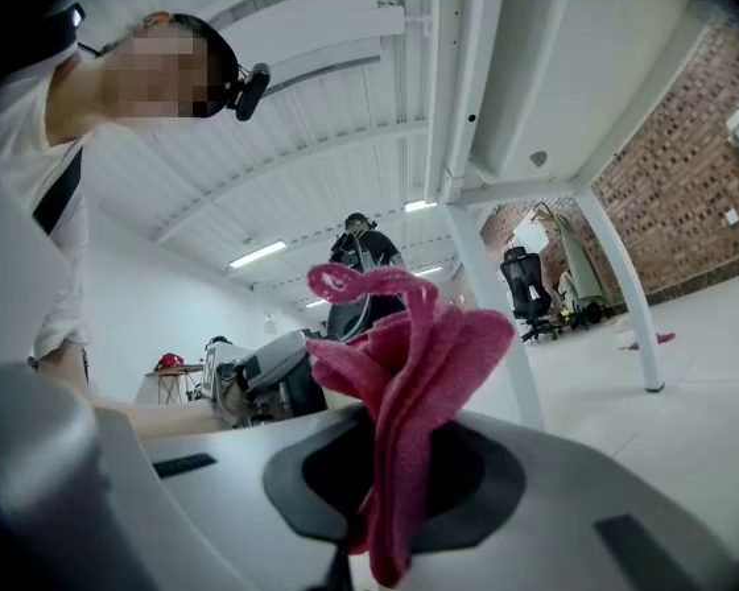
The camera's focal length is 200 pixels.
Compare the spot at pixel column 292, row 284 with the spot at pixel column 445, row 203: which one is closer to the camera? -> spot at pixel column 445, row 203
What's the depth of the spot at pixel column 280, row 300 in this frame? Report lengths in metres. Just the number. -> 5.79
Compare the spot at pixel column 405, row 182 with the spot at pixel column 455, row 209: which one is closer to the camera? -> spot at pixel column 455, row 209
Report the depth value at the spot at pixel column 321, row 210. Report lengths in metres. Just the number. -> 3.25
How much distance separates the camera from the spot at pixel column 399, row 201? Report lengths in metres. Just the number. -> 3.38
